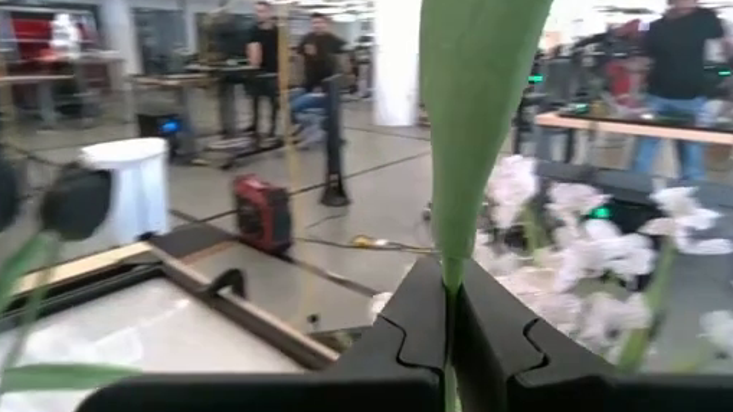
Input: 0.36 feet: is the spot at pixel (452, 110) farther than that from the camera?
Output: No
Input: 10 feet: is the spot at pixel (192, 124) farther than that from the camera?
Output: Yes
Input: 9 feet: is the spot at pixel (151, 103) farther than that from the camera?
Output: Yes
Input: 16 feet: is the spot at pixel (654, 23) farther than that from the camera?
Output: No
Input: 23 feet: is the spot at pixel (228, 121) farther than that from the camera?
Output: No
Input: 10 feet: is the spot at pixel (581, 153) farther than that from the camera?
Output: No
